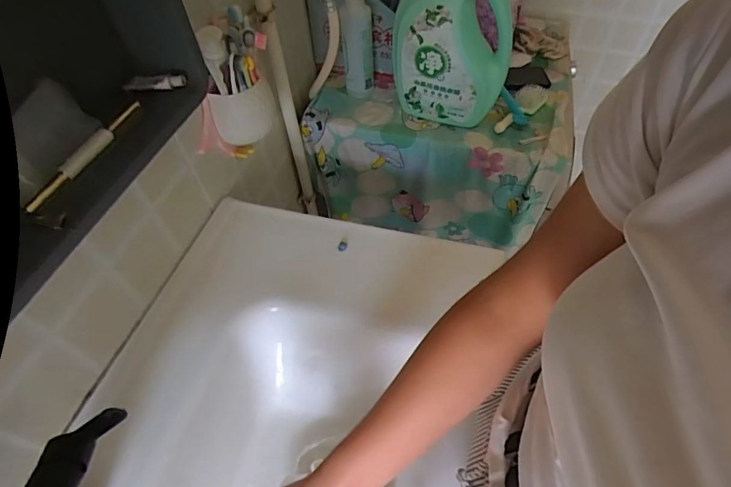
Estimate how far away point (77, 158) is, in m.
0.383
